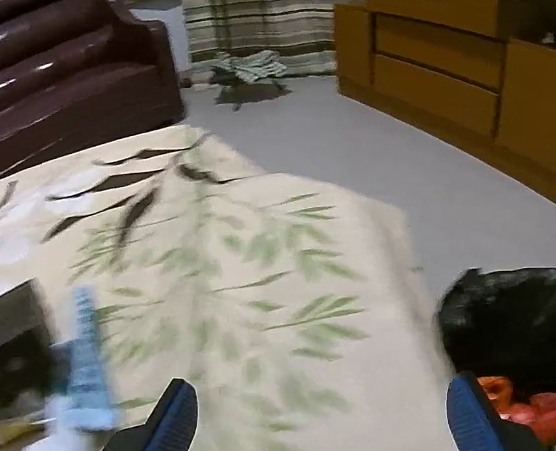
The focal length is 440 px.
Q1. Is the spot at (229, 263) or the spot at (273, 168) the nearer one? Format: JSON
A1. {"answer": "spot at (229, 263)"}

Q2. Is the spot at (139, 361) or the spot at (503, 249) the nearer one? Format: JSON
A2. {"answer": "spot at (139, 361)"}

Q3. Is the spot at (469, 8) or the spot at (448, 138) the nearer one? Format: JSON
A3. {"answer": "spot at (469, 8)"}

Q4. does the spot at (438, 391) exceed 29 cm in distance from the camera
Format: JSON
A4. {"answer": false}

Q5. Say how far the spot at (469, 8) is from the spot at (229, 263). Answer in centimeters. No need to be exact. Format: JSON
A5. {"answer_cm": 136}

Q6. What's the distance between the spot at (503, 249) and the spot at (139, 361)? Answer in centimeters. No need to be exact. Format: JSON
A6. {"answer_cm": 112}

Q7. Give an estimate of the distance between the spot at (438, 391) and the spot at (273, 168). Answer in centimeters. No need to be exact. Format: JSON
A7. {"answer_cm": 147}

